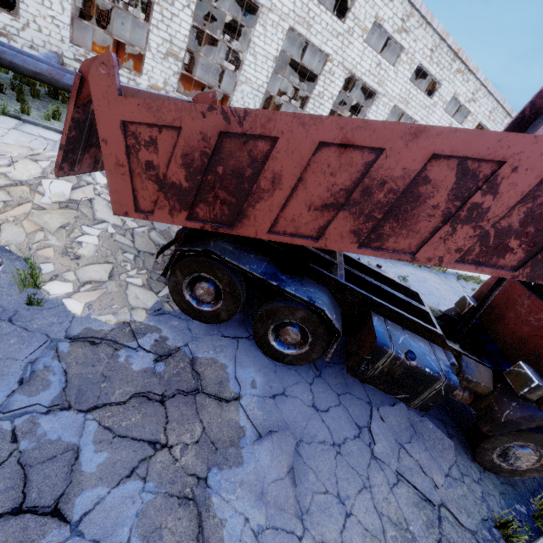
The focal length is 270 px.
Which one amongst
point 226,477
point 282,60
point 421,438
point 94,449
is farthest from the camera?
point 282,60

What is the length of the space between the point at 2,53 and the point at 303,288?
39.8 ft

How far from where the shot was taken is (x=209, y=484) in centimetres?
299

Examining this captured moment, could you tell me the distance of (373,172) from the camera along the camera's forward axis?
116 inches

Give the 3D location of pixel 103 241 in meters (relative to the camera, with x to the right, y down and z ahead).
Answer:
(-2.91, -0.52, 4.69)

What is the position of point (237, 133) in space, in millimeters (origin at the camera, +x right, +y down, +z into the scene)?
(-381, -1569, 3090)

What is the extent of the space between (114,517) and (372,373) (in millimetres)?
3446

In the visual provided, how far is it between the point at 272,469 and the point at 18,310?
3841mm

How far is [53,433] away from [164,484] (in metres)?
1.23

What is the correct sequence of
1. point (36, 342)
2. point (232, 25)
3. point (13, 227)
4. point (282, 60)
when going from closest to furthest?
point (36, 342) < point (13, 227) < point (232, 25) < point (282, 60)

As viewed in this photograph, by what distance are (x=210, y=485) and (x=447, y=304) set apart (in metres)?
11.9

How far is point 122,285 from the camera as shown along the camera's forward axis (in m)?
4.47

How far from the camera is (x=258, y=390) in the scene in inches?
163

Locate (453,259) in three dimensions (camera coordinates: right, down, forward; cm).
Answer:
(214, -14, 319)

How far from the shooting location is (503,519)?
4.09 metres

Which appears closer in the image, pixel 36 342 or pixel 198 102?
pixel 36 342

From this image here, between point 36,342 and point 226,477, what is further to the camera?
point 36,342

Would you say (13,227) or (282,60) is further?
(282,60)

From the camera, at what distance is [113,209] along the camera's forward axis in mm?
3826

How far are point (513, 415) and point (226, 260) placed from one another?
497 cm

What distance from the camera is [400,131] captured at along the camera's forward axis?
2.75 metres

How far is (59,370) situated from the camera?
3.20m

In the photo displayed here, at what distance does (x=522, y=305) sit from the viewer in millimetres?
5012
